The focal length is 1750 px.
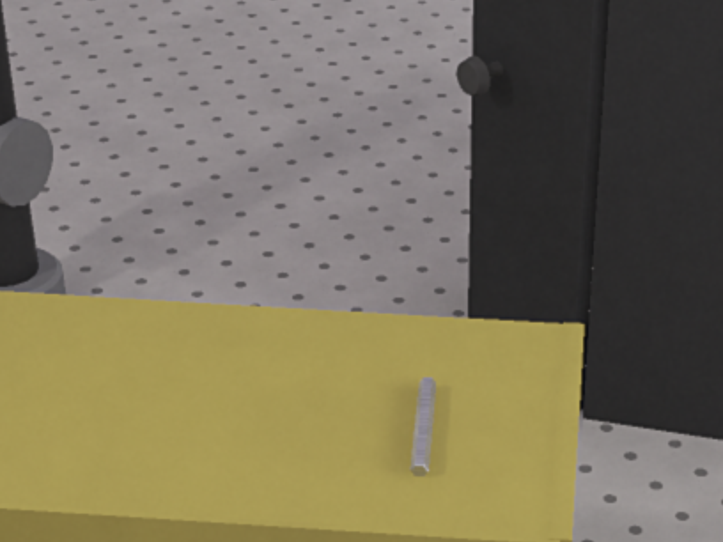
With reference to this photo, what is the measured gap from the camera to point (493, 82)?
1240 millimetres

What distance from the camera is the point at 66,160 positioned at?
1.660 metres

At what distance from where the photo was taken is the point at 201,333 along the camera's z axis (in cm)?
96.3

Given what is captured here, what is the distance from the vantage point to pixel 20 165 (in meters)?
1.352

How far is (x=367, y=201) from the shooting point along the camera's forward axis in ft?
5.200

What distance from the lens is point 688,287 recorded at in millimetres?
1214
